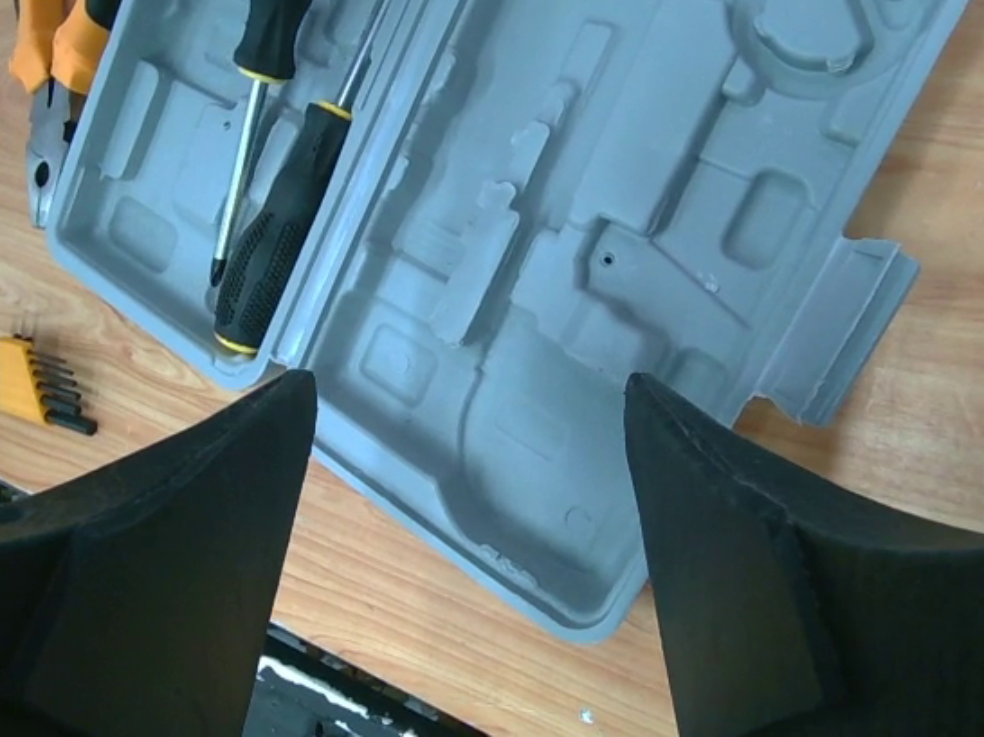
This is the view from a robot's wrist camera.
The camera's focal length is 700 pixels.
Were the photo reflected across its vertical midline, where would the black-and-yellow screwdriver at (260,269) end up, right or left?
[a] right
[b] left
[a] right
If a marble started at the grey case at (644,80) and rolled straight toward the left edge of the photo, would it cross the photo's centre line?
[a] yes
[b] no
[a] yes
